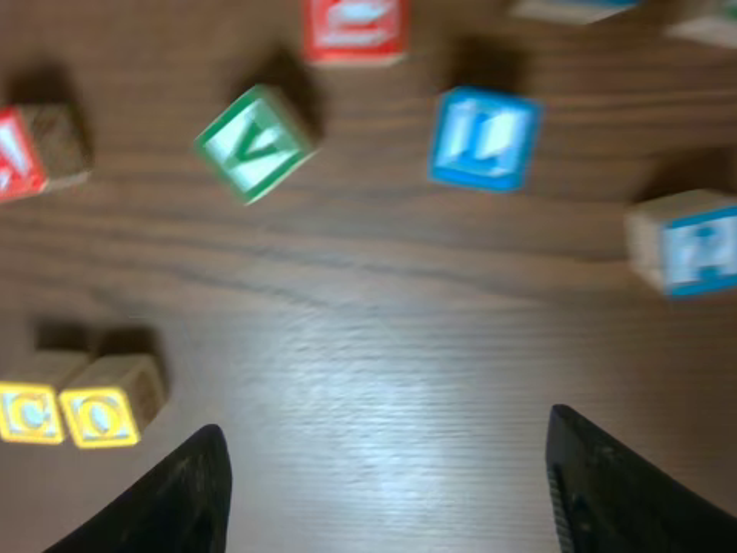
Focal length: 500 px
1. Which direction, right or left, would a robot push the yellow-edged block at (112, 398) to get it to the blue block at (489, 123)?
right
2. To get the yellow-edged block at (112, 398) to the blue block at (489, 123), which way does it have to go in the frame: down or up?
up
